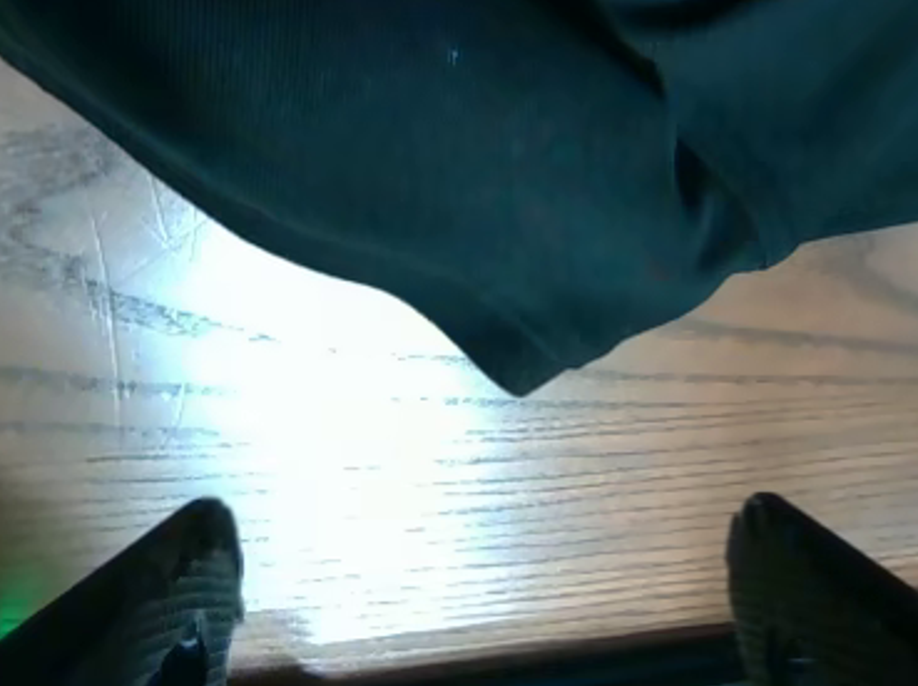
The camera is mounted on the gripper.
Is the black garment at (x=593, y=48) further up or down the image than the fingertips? up
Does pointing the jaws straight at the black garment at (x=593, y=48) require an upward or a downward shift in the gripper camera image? up
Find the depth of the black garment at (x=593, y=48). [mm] 159 millimeters
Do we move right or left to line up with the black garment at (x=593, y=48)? right
